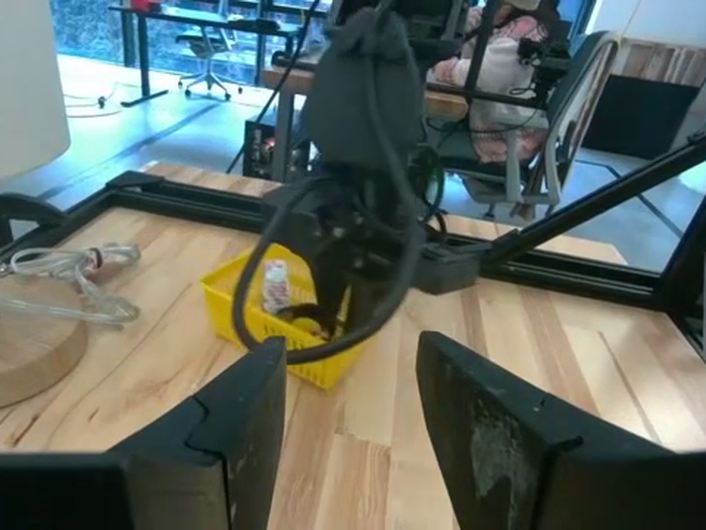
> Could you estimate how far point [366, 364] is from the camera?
~43.8 centimetres
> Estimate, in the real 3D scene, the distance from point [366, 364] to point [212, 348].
~14.1 centimetres
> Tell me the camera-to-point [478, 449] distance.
~7.8 centimetres
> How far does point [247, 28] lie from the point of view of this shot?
~404.9 centimetres
